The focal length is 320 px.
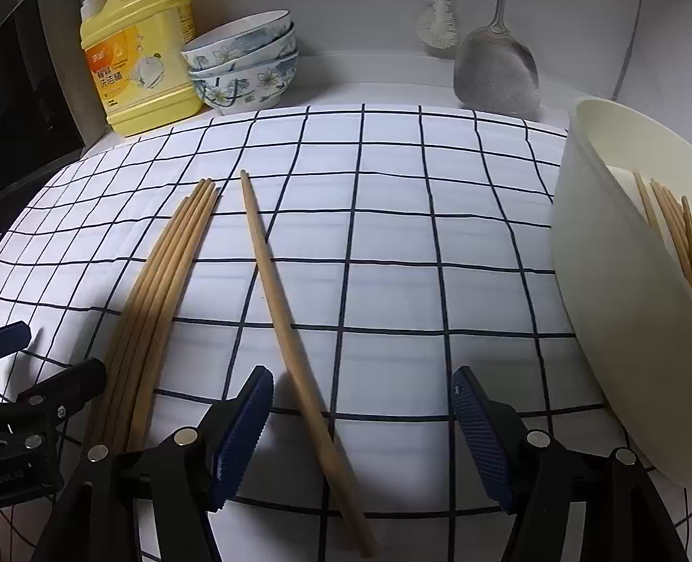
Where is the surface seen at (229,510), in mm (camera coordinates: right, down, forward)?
(-46, 86, 94)

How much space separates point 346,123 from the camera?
24.0 centimetres

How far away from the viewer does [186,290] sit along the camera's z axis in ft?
0.521

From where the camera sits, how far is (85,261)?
0.181m

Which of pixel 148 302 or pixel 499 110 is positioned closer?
pixel 148 302

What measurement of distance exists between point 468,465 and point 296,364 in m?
0.081

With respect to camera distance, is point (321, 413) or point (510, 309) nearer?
point (321, 413)

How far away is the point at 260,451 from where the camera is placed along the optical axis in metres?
0.109

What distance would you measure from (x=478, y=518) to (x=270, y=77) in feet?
1.141

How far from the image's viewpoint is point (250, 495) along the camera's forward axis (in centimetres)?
9.9

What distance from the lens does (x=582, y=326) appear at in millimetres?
117

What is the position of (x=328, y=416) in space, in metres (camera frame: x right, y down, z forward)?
(-0.007, 0.053, 0.118)

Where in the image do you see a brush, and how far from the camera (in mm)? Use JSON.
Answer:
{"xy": [440, 29], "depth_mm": 268}

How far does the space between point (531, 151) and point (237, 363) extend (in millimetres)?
263

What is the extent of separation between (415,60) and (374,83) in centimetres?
5.8

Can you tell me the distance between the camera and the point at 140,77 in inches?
9.88

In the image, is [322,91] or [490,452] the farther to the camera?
[322,91]

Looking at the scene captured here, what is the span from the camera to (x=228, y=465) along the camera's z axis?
0.225 feet

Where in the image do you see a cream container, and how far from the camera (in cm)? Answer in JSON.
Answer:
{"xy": [597, 255], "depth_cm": 9.9}

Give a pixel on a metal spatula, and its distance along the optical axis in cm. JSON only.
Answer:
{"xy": [497, 71], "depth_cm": 24.0}
